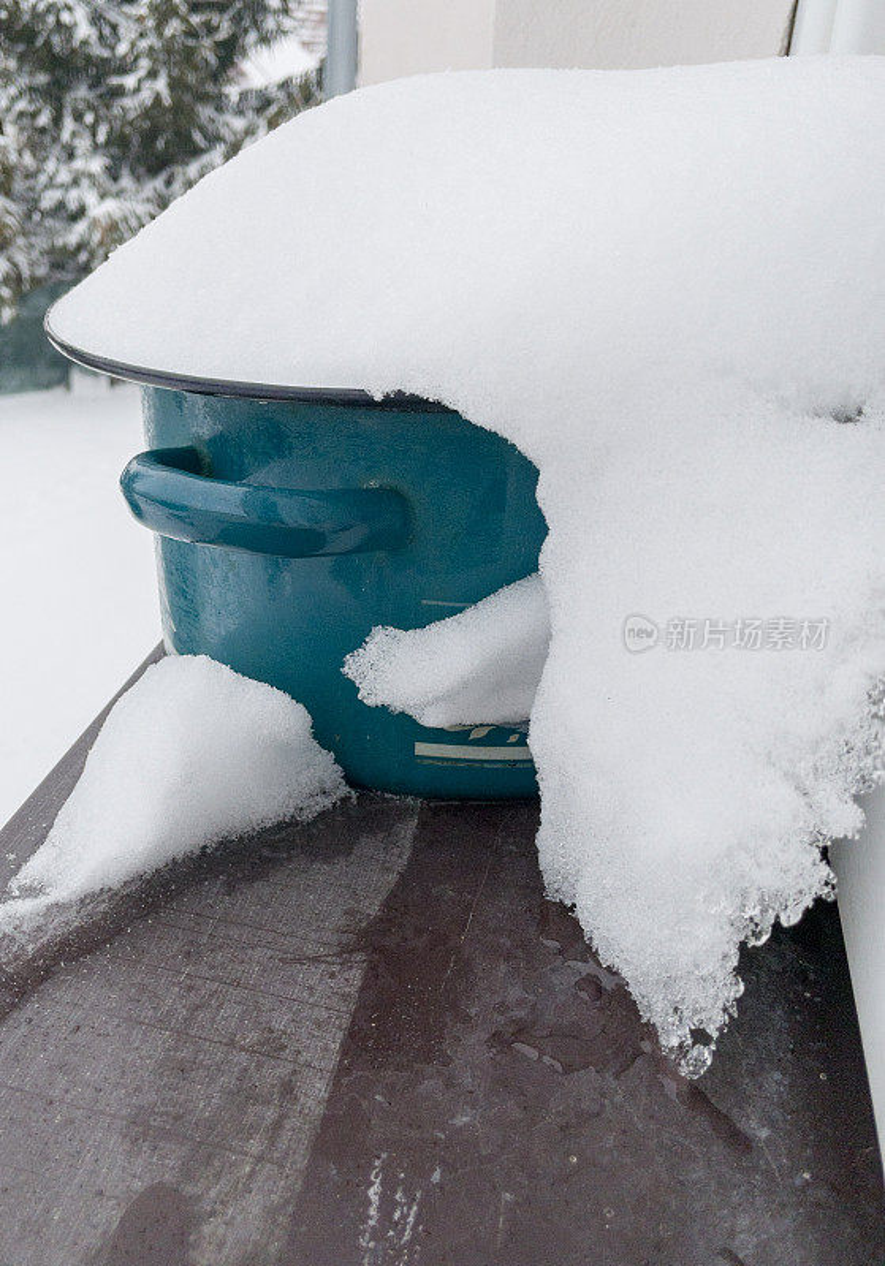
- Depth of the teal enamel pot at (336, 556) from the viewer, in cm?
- approximately 46.9 centimetres
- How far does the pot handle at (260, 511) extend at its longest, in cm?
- approximately 11.1 centimetres
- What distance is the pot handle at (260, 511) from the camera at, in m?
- approximately 0.448 metres
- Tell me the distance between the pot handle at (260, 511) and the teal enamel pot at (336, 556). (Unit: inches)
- approximately 1.5 inches
